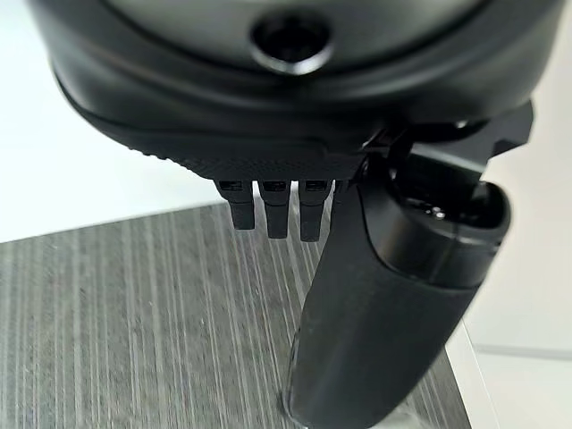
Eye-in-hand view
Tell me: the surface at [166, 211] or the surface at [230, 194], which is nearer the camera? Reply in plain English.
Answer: Between the surface at [230, 194] and the surface at [166, 211], the nearer to the camera turns out to be the surface at [230, 194].
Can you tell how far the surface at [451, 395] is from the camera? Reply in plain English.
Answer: In camera coordinates, the surface at [451, 395] has a depth of 521 mm.
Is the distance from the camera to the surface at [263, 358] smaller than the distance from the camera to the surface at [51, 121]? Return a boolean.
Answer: False
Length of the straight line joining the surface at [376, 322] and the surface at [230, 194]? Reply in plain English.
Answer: The distance of the surface at [376, 322] from the surface at [230, 194] is about 79 mm.
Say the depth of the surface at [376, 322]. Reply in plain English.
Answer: The surface at [376, 322] lies at roughly 63 mm from the camera.
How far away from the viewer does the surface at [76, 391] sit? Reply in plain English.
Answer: The camera depth at the surface at [76, 391] is 504 mm.
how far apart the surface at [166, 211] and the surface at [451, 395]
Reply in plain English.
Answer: The Euclidean distance from the surface at [166, 211] to the surface at [451, 395] measures 699 mm.
